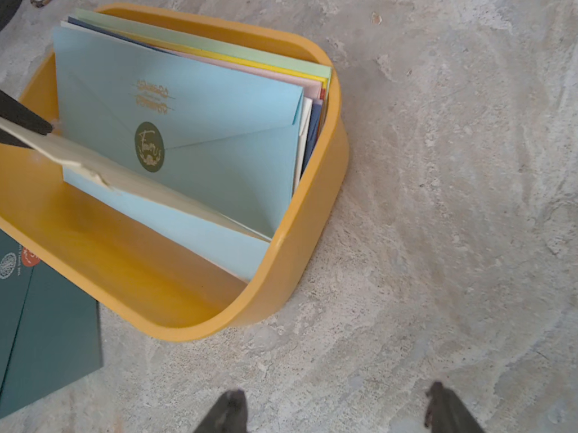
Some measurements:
Determine the left-right offset of the green envelope at (41, 334) from the fingertips. (Unit: mm) Answer: left: 221 mm
Is the gripper going to be short of the green envelope at (41, 334) even after moving 250 mm in the direction it points? Write 1 for yes and 0 for no. Answer: 0
